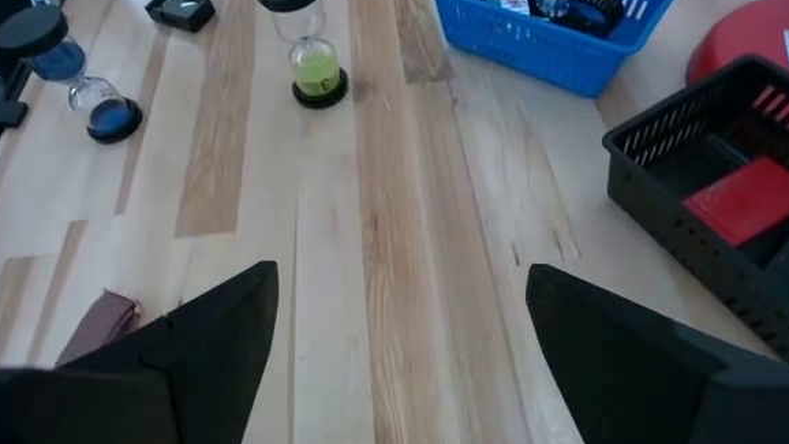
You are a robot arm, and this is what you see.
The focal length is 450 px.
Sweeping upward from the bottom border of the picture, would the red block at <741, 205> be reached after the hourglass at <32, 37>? no
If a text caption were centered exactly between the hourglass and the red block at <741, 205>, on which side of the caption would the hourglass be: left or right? left
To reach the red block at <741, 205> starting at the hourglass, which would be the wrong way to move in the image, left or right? left
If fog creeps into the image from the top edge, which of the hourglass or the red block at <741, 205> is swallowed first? the hourglass
